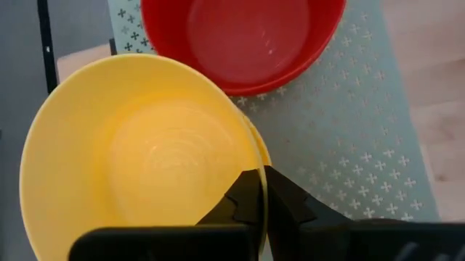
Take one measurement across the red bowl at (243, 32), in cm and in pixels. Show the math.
Actual size ≈ 9.8 cm
Edge pixels: (154, 48), (324, 48)
Size in pixels = 324 − 154 = 170 px
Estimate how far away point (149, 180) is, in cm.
13.8
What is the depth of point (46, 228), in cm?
11.4
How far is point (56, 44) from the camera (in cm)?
38.4
